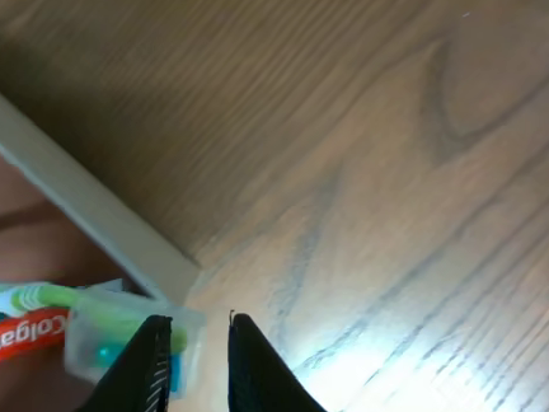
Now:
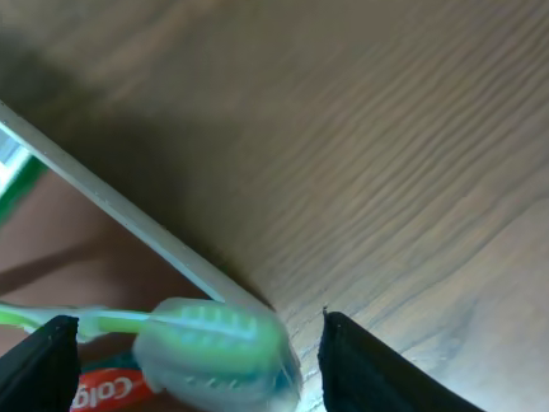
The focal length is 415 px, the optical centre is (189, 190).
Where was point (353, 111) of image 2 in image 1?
[227, 17]
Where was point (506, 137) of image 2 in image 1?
[357, 19]
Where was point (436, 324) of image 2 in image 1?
[315, 186]
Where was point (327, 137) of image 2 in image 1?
[207, 45]
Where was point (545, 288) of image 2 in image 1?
[398, 139]
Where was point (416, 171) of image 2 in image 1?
[285, 60]
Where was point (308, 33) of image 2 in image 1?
out of view
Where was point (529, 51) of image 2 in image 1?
out of view
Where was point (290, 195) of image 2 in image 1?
[183, 100]
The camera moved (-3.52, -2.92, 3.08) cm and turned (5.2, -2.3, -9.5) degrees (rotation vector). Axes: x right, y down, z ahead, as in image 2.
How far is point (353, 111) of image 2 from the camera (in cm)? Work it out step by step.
In image 1: (227, 17)
Lens distortion: small
Corrected for the turn = (227, 17) rotated by (-5.2, 2.3, 9.5) degrees = (267, 68)
Parallax in x = 267 - 353 = -86 px
Pixels from centre = 267 - 189 = 78 px
Depth = (focal length × move right - pixels from centre × move ahead) / parallax = (415 × (-3.52) - 78 × 3.08) / (-86) = (-1460.8 - 240.24) / (-86) = -1701.04 / (-86) = 19.8 cm
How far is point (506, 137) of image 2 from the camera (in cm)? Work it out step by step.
In image 1: (357, 19)
Lens distortion: small
Corrected for the turn = (357, 19) rotated by (-5.2, 2.3, 9.5) degrees = (394, 89)
Parallax in x = 394 - 506 = -112 px
Pixels from centre = 394 - 189 = 205 px
Depth = (focal length × move right - pixels from centre × move ahead) / parallax = (415 × (-3.52) - 205 × 3.08) / (-112) = (-1460.8 - 631.4) / (-112) = -2092.2 / (-112) = 18.7 cm
